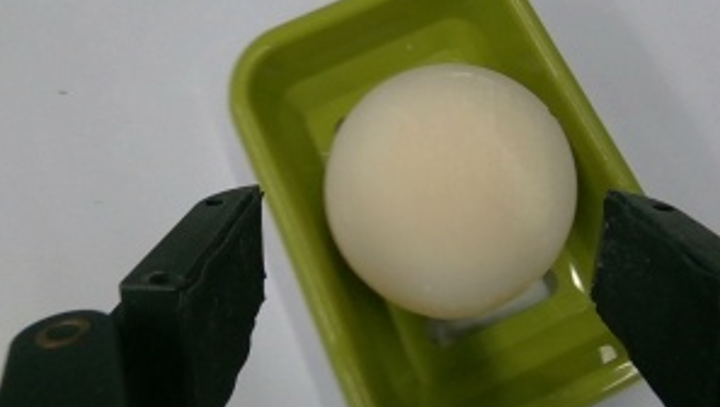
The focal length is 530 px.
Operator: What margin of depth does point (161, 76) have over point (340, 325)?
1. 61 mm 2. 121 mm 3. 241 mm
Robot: 1
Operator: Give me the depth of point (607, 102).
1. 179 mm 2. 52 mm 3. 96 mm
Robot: 1
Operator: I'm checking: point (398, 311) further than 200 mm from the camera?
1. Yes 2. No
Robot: 2
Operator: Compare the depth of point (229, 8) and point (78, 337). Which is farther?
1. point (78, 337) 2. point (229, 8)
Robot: 2
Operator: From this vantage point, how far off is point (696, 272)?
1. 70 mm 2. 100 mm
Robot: 1
